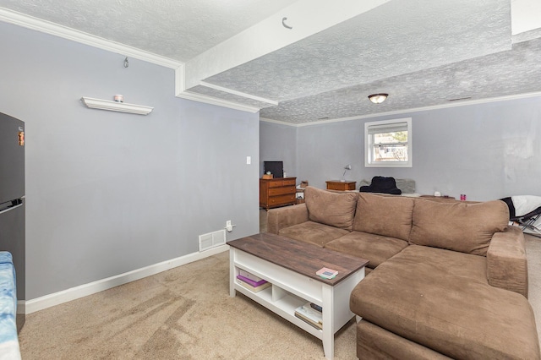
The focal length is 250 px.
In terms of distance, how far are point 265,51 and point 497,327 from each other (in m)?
2.23

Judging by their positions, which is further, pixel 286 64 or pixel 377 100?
pixel 377 100

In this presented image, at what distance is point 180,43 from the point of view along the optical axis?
240 cm

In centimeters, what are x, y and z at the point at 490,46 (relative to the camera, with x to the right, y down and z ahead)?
(175, -106, 198)

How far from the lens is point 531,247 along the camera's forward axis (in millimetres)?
3486

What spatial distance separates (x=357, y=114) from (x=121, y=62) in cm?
473

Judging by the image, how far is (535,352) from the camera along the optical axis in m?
1.02

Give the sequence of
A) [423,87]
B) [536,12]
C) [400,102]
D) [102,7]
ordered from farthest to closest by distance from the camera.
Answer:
[400,102], [423,87], [102,7], [536,12]

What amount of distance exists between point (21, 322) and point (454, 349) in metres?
2.42

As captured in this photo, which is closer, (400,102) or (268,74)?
(268,74)

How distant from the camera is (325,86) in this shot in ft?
9.83

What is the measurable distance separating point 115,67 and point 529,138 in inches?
235

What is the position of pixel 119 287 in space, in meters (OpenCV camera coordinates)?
(-1.51, 1.08, 2.50)

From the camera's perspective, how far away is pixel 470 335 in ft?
3.72

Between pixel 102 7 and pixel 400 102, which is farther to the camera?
pixel 400 102

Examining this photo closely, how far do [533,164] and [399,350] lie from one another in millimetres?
4623

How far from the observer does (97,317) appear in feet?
6.63

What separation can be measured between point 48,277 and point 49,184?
80 cm

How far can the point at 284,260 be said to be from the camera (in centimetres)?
186

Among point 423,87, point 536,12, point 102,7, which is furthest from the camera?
point 423,87

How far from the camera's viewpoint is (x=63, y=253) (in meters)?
2.23

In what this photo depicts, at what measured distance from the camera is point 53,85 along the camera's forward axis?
2152 mm

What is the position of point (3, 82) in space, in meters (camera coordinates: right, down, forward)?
(-2.08, -0.76, 1.95)
